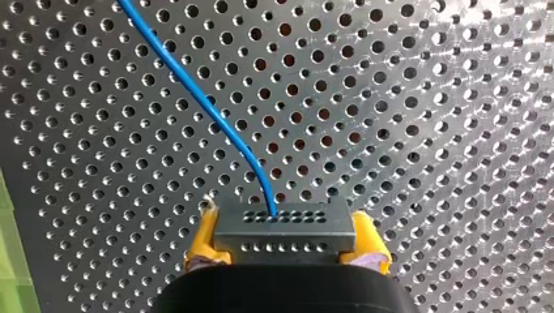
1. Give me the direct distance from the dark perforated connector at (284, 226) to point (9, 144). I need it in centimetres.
The 3D distance between the dark perforated connector at (284, 226) and point (9, 144) comes to 28 centimeters.
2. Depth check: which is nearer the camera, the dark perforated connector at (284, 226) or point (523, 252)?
Of the two, the dark perforated connector at (284, 226) and point (523, 252), the one nearest the camera is the dark perforated connector at (284, 226).
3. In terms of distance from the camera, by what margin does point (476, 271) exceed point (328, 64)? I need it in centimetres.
The depth of point (476, 271) minus the depth of point (328, 64) comes out to 4 centimeters.
